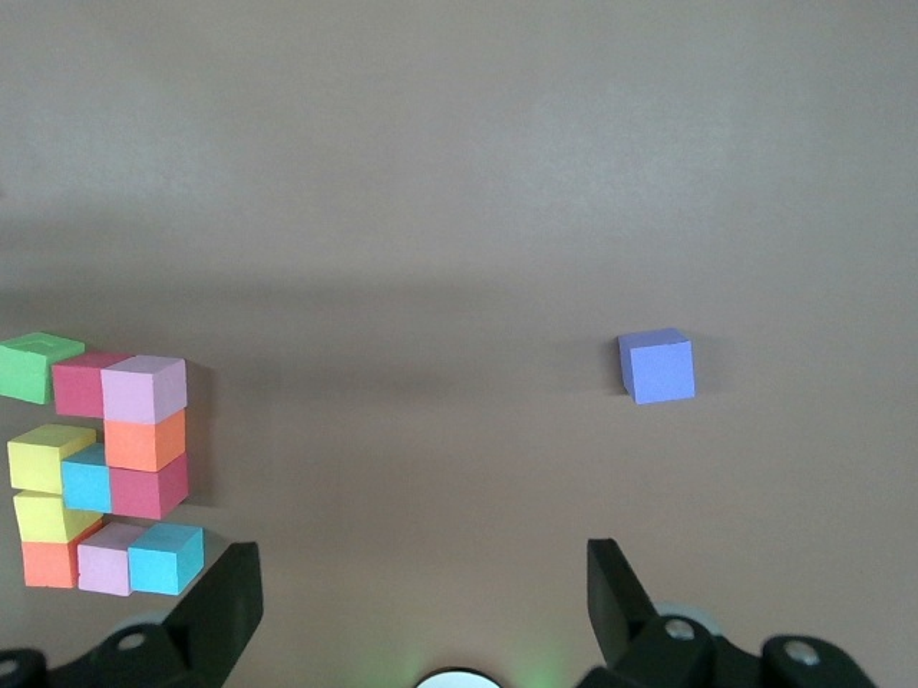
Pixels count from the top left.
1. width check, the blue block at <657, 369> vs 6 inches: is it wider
No
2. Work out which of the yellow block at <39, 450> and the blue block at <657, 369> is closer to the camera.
The nearer one is the blue block.
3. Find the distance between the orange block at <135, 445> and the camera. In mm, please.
Approximately 620 millimetres.
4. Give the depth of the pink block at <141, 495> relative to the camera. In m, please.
0.637 metres or so.
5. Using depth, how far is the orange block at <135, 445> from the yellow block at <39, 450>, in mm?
Straight line: 120 millimetres.
